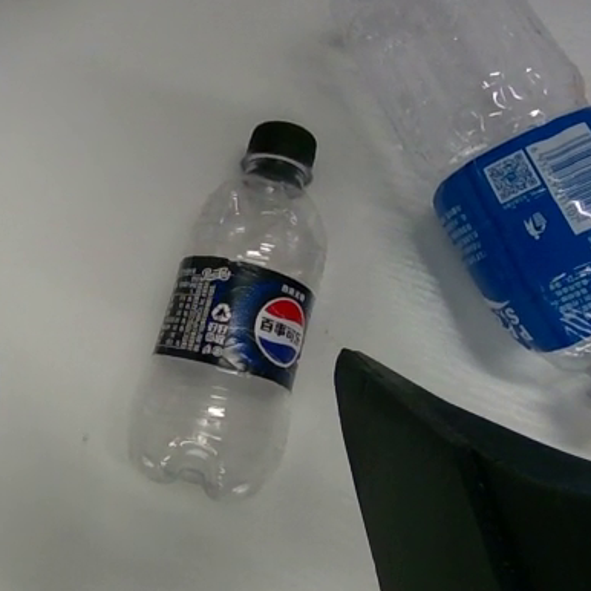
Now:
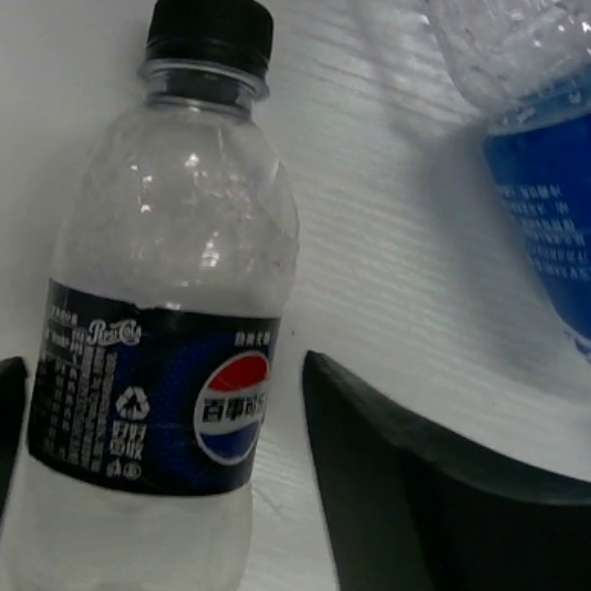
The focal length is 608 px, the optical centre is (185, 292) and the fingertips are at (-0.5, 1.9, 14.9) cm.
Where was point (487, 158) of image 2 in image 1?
[435, 207]
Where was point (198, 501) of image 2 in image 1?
[254, 379]
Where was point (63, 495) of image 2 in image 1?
[174, 369]
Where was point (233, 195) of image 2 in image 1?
[288, 215]
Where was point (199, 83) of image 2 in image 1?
[274, 167]
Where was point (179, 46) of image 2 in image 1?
[264, 147]
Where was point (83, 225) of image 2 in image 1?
[203, 222]
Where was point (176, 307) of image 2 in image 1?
[251, 261]
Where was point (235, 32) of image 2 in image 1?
[294, 141]
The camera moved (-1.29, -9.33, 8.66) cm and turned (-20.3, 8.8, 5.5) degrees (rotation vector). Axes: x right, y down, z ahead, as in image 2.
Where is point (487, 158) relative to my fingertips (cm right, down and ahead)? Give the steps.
Match in image 1: (435, 207)
Lens distortion: small
With the camera's turn undone = (435, 207) rotated by (20.3, -8.8, -5.5) degrees = (334, -46)
Shift in y = -46 - 158 = -204 px
Pixels from centre = -46 - 292 = -338 px
Depth = (focal length × move down - pixels from centre × move ahead) / shift = (608 × (-9.33) - (-338) × 8.66) / (-204) = (-5672.64 - (-2927.08)) / (-204) = -2745.56 / (-204) = 13.5 cm
Right of the camera = (x - centre x) × depth / focal length = (487 - 185) × 13.5 / 608 = 6.7 cm
Down from the camera = (y - centre y) × depth / focal length = (158 - 292) × 13.5 / 608 = -3.0 cm
Offset = (right, down, depth) - fingertips = (6.7, -3.0, 13.5) - (-0.5, 1.9, 14.9) = (7.2, -4.9, -1.4) cm
Between the fingers? no
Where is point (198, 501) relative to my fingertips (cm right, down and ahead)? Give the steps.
Match in image 1: (254, 379)
Lens distortion: small
With the camera's turn undone = (254, 379) rotated by (20.3, -8.8, -5.5) degrees = (157, 158)
Shift in y = 158 - 501 = -343 px
Pixels from centre = 158 - 292 = -134 px
Depth = (focal length × move down - pixels from centre × move ahead) / shift = (608 × (-9.33) - (-134) × 8.66) / (-343) = (-5672.64 - (-1160.44)) / (-343) = -4512.2 / (-343) = 13.2 cm
Right of the camera = (x - centre x) × depth / focal length = (198 - 185) × 13.2 / 608 = 0.3 cm
Down from the camera = (y - centre y) × depth / focal length = (501 - 292) × 13.2 / 608 = 4.5 cm
Offset = (right, down, depth) - fingertips = (0.3, 4.5, 13.2) - (-0.5, 1.9, 14.9) = (0.8, 2.6, -1.7) cm
Between the fingers? maybe
